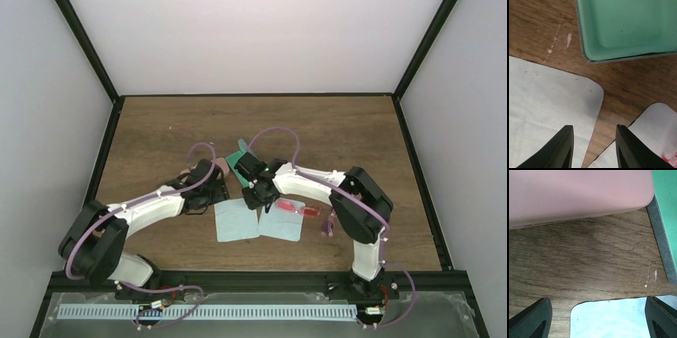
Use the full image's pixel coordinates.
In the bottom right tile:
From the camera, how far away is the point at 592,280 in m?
0.134

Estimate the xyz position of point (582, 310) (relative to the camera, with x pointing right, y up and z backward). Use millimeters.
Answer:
(-10, -54, -131)

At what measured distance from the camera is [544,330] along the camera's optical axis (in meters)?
0.083

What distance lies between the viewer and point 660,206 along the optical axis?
0.514 ft

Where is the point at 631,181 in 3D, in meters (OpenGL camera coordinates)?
(0.031, 0.059, -0.110)

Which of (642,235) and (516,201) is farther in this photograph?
(642,235)

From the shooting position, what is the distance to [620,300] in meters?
0.143

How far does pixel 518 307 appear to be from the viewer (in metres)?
0.116

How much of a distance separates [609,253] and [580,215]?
0.052m

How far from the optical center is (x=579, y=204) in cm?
9.8

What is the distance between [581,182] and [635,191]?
0.149ft

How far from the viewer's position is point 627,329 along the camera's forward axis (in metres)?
0.145

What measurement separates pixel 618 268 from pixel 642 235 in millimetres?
46

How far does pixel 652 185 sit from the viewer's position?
117 mm

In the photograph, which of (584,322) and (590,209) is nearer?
(590,209)

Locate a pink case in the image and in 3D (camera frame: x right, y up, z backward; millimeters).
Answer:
[564, 194], at (-19, 41, -95)

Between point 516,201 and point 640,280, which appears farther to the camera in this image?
point 640,280

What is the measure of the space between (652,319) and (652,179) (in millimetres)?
112
